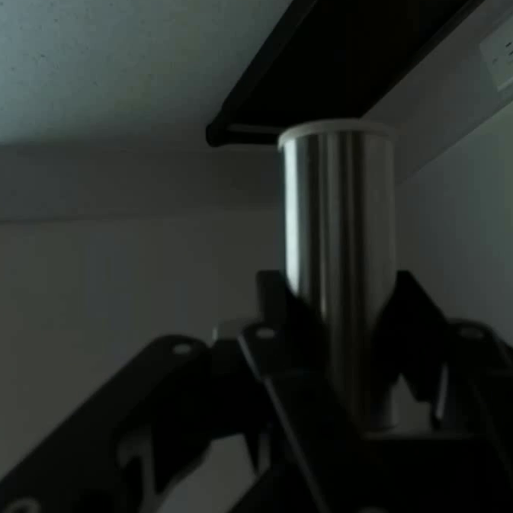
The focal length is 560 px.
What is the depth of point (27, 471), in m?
0.09
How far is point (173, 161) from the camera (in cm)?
86.5
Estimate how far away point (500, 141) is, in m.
0.77
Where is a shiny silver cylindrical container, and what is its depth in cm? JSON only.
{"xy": [338, 193], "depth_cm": 14.4}
